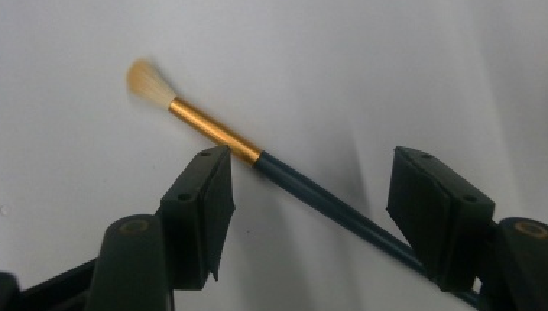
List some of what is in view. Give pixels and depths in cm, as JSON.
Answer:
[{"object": "brush", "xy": [268, 164], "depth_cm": 11.0}]

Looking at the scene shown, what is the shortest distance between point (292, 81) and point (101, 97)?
0.227ft

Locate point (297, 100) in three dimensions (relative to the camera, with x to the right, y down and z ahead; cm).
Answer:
(0.9, -2.0, 11.7)

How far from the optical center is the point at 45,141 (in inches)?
4.48

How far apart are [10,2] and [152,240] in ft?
0.360

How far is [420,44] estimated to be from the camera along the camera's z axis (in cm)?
11.8

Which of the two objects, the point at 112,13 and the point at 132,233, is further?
the point at 112,13

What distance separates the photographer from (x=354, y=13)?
0.386 ft

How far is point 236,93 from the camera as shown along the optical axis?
11.7cm

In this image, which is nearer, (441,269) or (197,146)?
(441,269)

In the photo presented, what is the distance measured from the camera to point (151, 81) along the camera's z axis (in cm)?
11.3

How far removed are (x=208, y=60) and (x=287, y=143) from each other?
0.138 feet

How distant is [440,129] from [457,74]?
22 millimetres

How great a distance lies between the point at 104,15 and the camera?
4.50 inches

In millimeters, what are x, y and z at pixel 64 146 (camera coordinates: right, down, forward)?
(-75, -3, 114)

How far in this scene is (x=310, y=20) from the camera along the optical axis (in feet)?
0.384

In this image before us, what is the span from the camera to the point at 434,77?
11.9 cm
